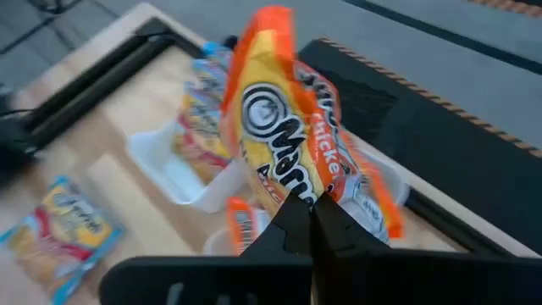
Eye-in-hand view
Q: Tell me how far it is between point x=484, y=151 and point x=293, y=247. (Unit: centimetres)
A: 137.1
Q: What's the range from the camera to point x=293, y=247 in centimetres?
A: 6.3
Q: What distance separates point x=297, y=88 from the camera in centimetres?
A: 10.3
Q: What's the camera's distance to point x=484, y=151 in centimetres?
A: 112.3
